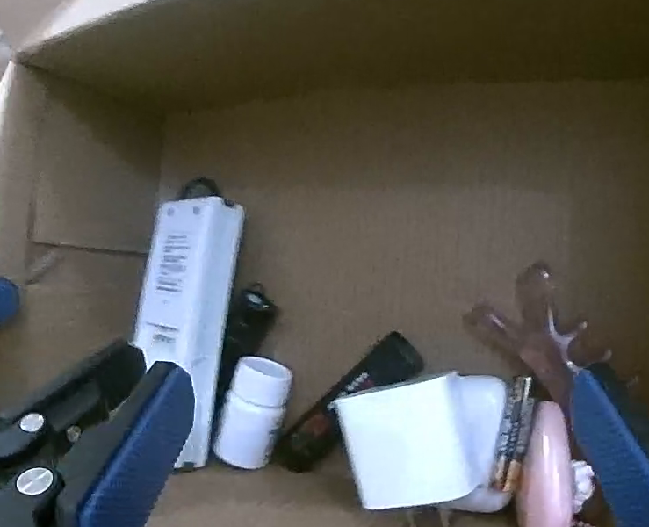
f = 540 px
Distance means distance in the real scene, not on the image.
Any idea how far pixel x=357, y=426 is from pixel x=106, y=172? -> ~177 millimetres
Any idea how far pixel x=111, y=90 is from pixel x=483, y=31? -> ~182 millimetres
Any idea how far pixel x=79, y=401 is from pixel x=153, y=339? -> ~104 millimetres
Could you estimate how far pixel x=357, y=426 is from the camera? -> ~180 millimetres
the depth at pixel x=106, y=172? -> ~258 millimetres
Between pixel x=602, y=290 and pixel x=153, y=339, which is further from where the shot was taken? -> pixel x=153, y=339
